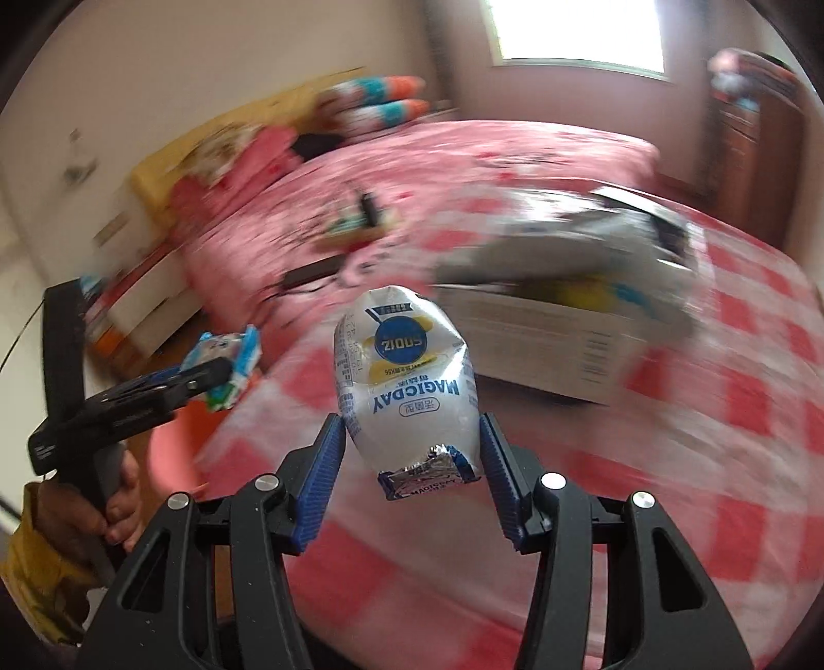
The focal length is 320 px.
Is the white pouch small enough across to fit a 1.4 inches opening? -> no
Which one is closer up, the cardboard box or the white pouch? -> white pouch
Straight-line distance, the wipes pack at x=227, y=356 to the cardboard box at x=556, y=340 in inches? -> 8.9
